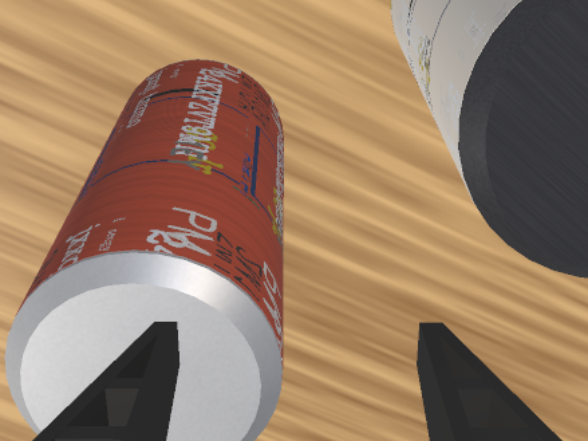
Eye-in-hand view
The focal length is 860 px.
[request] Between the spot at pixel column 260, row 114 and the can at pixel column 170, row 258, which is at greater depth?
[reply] The spot at pixel column 260, row 114
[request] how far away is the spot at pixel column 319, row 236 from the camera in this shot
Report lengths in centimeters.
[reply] 30.1 centimeters
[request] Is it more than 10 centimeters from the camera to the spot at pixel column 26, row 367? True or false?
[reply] True
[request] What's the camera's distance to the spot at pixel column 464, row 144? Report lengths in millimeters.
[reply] 159 millimeters
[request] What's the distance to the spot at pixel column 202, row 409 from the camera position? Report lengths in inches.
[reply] 6.5 inches
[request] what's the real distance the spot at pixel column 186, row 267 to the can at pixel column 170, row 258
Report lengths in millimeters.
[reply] 3 millimeters
